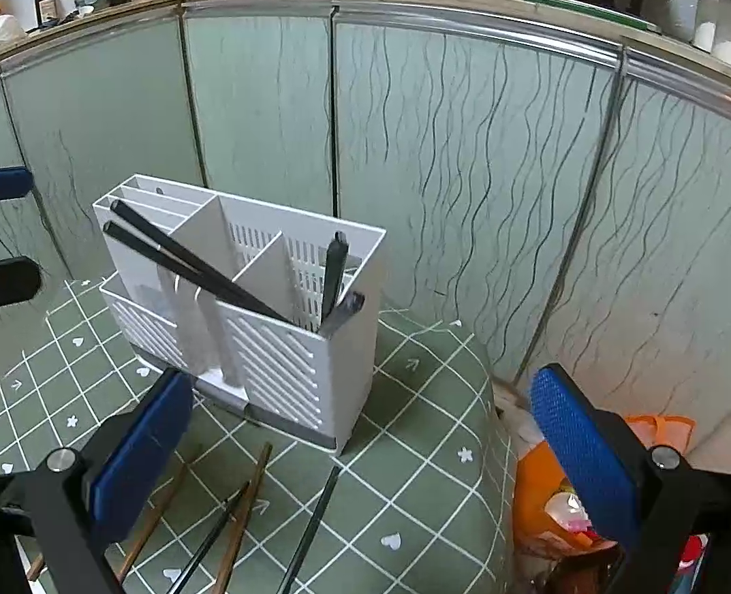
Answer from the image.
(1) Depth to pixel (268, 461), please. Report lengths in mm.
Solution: 340
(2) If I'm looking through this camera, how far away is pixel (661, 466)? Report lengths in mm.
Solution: 66
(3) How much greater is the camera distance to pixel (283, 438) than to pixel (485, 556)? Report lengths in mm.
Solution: 76
